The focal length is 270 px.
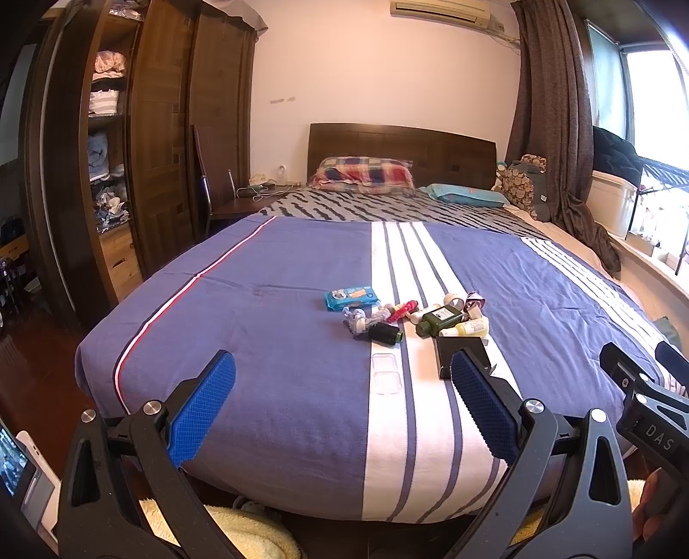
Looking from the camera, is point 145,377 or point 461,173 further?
point 461,173

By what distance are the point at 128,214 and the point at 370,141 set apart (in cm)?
170.5

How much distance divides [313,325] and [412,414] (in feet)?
0.706

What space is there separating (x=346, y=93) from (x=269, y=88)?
66.2 centimetres

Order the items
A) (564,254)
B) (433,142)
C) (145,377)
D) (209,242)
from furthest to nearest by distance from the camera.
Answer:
(433,142) → (564,254) → (209,242) → (145,377)

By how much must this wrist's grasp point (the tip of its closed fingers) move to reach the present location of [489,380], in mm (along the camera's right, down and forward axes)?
(50, 1, -53)

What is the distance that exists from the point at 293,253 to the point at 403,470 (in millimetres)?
581

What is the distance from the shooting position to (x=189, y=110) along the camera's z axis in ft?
3.829

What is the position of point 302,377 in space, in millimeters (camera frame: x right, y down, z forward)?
(-56, 128, 319)

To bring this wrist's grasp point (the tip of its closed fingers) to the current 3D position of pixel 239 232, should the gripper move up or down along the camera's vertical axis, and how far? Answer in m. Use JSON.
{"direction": "up", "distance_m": 0.185}

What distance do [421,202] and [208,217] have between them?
129.7cm

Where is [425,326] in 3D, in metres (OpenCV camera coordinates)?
(0.124, 0.077, 0.396)

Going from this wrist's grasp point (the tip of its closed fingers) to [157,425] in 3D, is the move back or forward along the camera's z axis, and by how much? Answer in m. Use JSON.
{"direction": "back", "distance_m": 0.077}

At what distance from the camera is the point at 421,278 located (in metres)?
0.582

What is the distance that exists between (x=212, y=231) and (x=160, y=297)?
123.7cm

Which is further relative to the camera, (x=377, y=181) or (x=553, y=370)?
(x=377, y=181)

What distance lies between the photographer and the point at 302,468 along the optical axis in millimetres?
234

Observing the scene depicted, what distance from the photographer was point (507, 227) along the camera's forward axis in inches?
45.07

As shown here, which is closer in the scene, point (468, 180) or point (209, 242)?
point (209, 242)

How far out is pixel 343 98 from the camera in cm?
175.1

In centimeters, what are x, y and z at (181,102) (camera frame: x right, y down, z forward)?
(-98.4, -104.6, 109.7)

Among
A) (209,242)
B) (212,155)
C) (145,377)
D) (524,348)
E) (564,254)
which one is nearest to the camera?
(145,377)

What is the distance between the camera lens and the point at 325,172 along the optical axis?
1632 millimetres

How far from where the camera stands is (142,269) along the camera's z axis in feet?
3.770

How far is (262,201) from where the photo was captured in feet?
5.256

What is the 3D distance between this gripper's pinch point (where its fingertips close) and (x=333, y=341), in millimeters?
264

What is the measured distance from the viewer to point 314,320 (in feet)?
1.426
